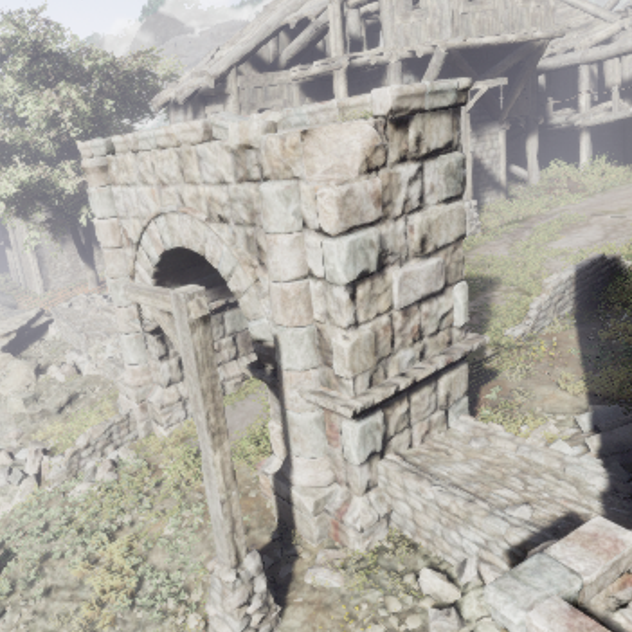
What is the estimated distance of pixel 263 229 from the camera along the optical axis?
26.2 ft

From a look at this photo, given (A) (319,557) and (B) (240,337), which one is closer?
(A) (319,557)

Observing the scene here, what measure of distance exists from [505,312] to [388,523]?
6.63 meters

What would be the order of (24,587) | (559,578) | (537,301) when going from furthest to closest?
(537,301) > (24,587) > (559,578)

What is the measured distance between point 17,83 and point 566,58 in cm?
2328

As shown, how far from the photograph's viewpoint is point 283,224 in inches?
290

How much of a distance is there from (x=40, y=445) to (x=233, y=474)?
8.91 m

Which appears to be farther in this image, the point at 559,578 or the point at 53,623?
the point at 53,623

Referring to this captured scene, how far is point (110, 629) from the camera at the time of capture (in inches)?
330

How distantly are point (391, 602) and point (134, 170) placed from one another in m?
8.07

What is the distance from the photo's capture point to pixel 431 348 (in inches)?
341

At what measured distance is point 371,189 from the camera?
7.23 m

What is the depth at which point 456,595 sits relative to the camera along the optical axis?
727cm

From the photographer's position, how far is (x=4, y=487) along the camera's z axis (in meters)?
12.5

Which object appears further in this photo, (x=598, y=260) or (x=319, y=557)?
(x=598, y=260)

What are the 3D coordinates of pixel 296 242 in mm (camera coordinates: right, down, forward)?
(-303, -951, 7468)

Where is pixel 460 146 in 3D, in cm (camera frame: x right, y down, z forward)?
(188, -231, 830)

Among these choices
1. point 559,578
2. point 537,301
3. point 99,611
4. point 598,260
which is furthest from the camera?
point 598,260

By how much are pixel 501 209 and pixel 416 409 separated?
47.6 ft

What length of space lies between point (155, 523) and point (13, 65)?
21.5 metres

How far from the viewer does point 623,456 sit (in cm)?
825

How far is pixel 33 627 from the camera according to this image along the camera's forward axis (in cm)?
870

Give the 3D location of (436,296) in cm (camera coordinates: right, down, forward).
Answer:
(163, -28, 854)
